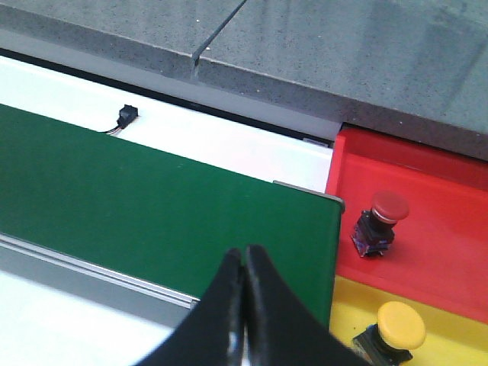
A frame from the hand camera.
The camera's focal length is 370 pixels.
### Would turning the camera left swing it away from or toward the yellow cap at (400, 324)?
away from

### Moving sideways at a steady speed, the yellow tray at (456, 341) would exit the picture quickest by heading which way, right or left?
right

